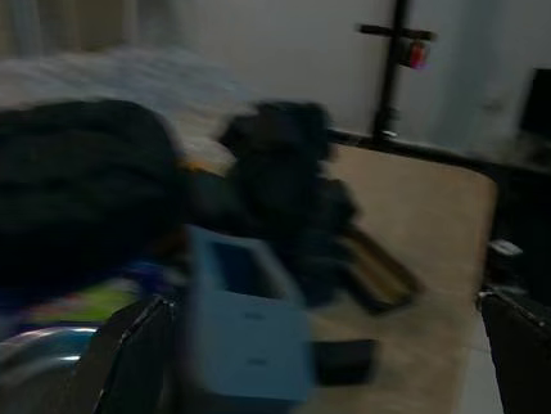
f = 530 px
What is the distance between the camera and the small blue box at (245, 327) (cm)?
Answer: Roughly 22.2 centimeters
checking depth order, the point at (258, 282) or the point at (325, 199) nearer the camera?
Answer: The point at (258, 282)
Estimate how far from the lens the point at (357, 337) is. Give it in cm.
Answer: Roughly 28.7 centimeters
